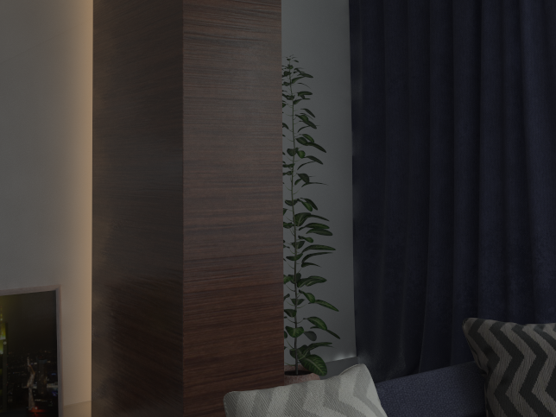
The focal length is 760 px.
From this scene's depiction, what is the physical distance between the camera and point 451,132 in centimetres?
403

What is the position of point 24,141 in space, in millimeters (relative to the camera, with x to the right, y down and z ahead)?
(-1231, -333, 3795)

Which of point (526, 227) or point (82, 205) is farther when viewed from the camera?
point (82, 205)

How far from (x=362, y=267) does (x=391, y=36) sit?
4.58ft

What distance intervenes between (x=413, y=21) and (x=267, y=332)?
1978 millimetres

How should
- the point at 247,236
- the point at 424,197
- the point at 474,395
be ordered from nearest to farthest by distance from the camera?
the point at 474,395 < the point at 247,236 < the point at 424,197

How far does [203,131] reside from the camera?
3012 millimetres

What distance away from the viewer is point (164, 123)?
311cm

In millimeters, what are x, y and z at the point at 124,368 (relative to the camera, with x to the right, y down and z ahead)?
(-674, 700, 3527)

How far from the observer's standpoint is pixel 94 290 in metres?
3.85

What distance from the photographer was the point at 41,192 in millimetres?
3851

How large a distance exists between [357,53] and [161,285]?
2163mm

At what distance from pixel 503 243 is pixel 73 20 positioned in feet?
8.00

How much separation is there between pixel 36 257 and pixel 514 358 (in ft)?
7.88

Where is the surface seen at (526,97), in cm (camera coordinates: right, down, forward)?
(117, -52, 351)

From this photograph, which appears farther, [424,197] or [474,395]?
[424,197]

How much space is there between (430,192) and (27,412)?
227cm

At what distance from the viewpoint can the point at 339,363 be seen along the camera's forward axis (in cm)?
470

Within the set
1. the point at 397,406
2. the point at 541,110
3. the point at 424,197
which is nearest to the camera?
the point at 397,406

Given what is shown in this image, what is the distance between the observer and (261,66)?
314 centimetres

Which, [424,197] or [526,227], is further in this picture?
[424,197]

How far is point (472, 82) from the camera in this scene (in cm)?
383

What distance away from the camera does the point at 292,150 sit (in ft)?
13.1
